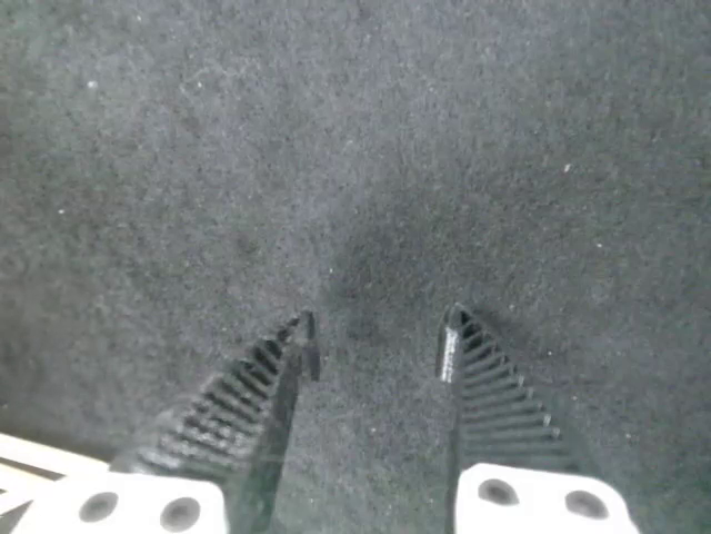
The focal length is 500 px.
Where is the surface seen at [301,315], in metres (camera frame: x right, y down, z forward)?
(-0.011, 0.013, 0.120)

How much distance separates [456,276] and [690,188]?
0.058 metres

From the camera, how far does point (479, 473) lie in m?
0.076

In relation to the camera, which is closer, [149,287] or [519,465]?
[519,465]

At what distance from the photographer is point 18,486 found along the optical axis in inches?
5.92

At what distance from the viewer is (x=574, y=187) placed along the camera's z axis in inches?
4.82

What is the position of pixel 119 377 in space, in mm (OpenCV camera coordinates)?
(-66, 34, 146)

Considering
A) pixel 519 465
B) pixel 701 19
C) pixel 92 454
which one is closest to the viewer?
pixel 519 465

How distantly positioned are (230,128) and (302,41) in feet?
0.091

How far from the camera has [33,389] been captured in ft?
0.490

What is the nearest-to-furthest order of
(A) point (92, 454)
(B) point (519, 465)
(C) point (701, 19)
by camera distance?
(B) point (519, 465) → (C) point (701, 19) → (A) point (92, 454)

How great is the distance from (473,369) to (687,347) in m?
0.064

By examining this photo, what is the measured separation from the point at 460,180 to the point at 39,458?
0.474 feet

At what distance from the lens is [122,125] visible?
0.132 meters

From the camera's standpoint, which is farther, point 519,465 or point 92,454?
point 92,454

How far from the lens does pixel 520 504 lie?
71mm

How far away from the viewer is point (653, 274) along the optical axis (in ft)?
0.407

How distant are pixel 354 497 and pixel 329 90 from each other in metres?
0.112

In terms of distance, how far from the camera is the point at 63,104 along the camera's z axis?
0.433ft

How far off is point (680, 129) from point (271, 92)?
0.319ft

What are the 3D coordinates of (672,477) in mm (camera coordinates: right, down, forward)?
(85, 58, 133)

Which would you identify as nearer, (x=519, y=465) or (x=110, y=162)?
(x=519, y=465)

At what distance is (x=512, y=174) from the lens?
124mm
